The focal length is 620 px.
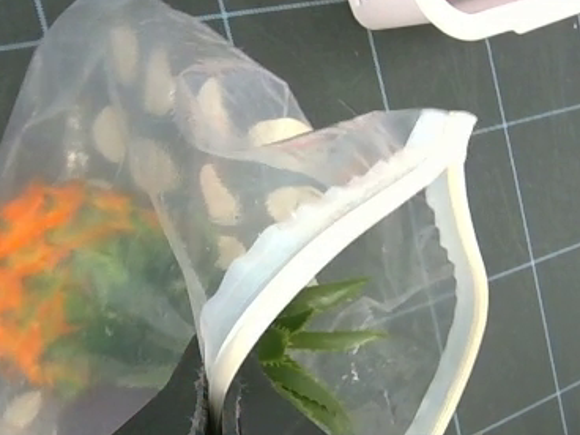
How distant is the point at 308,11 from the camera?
1.375 ft

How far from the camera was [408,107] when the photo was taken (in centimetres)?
45.1

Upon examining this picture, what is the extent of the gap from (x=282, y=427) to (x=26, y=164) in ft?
0.92

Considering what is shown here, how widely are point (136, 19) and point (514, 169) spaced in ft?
0.99

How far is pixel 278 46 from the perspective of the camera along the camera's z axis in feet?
1.33

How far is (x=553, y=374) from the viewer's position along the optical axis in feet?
1.64

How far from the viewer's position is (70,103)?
33.3 centimetres

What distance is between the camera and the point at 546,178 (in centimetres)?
50.9

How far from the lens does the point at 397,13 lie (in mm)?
382

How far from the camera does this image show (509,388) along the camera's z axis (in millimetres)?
478

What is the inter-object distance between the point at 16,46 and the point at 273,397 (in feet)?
0.98

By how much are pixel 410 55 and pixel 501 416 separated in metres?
0.28

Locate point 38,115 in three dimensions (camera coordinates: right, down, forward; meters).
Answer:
(-0.136, -0.055, 0.330)

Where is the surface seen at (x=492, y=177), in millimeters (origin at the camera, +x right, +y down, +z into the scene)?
(151, -29, 483)

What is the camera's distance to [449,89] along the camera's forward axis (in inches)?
18.50

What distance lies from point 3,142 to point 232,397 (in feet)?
0.90

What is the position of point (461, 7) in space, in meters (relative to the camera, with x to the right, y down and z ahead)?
(0.118, -0.146, 0.458)
